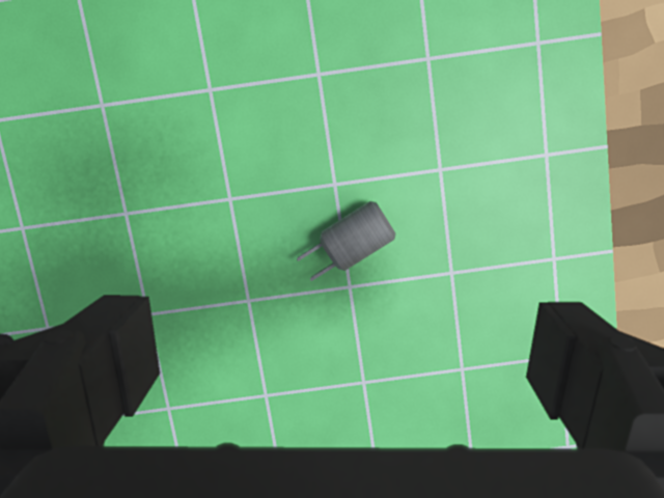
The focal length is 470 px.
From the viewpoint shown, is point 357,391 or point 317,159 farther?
point 357,391

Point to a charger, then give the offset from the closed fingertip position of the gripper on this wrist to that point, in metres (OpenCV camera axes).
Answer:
(354, 238), offset (0.008, -0.028, 0.115)

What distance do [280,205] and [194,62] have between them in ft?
0.28

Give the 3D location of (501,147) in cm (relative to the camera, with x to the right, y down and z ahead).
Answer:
(9.2, -5.5, 24.9)

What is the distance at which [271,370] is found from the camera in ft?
0.91

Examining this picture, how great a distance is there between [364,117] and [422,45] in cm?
4.8

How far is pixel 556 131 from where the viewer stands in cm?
24.6

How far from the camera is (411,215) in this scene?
0.26m

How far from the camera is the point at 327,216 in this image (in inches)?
10.24

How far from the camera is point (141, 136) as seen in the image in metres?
0.26

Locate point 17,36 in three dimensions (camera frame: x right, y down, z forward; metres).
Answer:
(-0.162, -0.109, 0.254)

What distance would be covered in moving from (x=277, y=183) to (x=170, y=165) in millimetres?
58

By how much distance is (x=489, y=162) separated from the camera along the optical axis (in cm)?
25.1

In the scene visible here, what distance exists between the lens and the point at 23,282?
0.28 metres

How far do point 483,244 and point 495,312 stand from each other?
40mm

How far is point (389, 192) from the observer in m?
0.26
